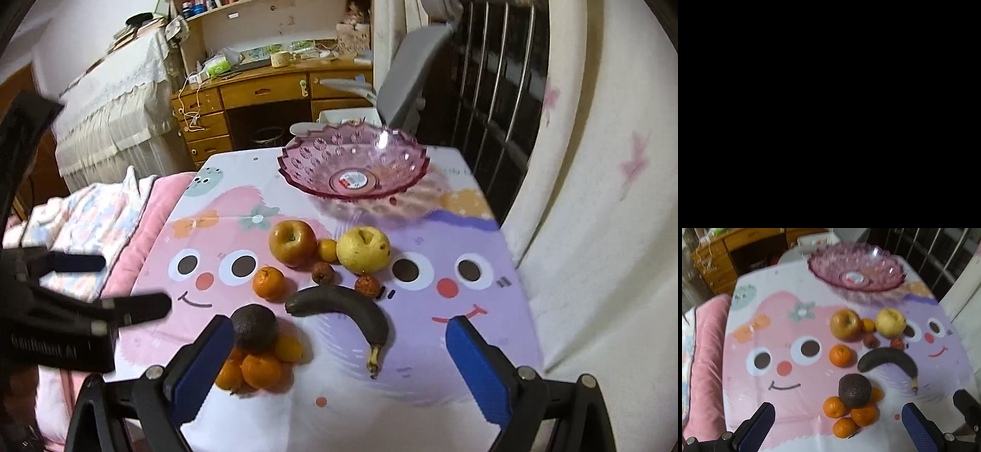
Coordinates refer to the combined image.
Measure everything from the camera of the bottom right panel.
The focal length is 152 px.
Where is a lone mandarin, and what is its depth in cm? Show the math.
Location: (840, 356)
Edges: (829, 352), (851, 358)
Size in pixels = √((851 − 829)² + (358 − 352)²) = 23 px
Actual size ≈ 4.3 cm
Distance = focal length × actual size / size in pixels = 152 × 4.3 / 23 = 28.4 cm
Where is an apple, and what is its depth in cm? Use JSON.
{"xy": [845, 323], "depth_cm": 28.6}
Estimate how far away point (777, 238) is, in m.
1.040
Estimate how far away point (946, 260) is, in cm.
38.0
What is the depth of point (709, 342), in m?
0.462
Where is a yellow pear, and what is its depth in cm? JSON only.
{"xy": [890, 322], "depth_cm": 28.6}
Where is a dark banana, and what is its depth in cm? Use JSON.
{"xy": [889, 355], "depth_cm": 29.6}
